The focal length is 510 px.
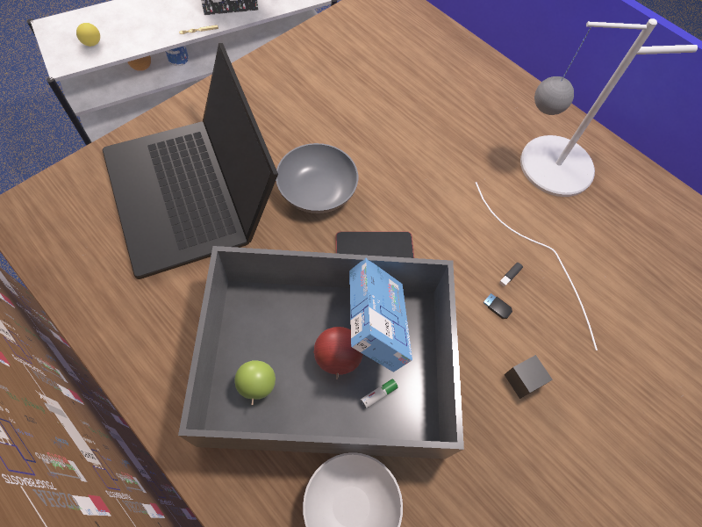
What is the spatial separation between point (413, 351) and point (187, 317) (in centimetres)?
40.7

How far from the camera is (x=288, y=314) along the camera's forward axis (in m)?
0.93

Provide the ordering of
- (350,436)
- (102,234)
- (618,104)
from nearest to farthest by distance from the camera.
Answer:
1. (350,436)
2. (102,234)
3. (618,104)

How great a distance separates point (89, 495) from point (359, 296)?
437mm

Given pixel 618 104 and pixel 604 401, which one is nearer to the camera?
pixel 604 401

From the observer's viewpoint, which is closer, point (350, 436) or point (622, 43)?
point (350, 436)

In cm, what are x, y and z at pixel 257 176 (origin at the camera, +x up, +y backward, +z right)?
(15.1, -88.8, -16.1)

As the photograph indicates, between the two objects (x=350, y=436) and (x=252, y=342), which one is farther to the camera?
(x=252, y=342)

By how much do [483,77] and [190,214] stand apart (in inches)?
29.74

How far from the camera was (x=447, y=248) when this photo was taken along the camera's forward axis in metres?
1.01

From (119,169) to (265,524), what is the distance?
721 millimetres

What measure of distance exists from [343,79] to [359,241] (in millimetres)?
439

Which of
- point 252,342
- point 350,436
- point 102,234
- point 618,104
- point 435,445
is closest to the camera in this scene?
point 435,445

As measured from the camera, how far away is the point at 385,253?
0.99 metres

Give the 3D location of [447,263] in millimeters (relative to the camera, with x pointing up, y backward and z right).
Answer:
(1, -860, 162)

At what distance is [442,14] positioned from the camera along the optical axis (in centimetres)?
132.4

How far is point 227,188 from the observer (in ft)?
3.38

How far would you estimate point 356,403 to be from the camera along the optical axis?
86.2 cm

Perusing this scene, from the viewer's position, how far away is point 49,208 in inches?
39.37

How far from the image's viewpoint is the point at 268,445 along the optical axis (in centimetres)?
77.3

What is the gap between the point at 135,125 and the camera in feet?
3.62

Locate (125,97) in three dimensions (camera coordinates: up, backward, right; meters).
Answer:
(0.522, -1.614, -0.709)

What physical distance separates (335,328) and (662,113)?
2.675 feet
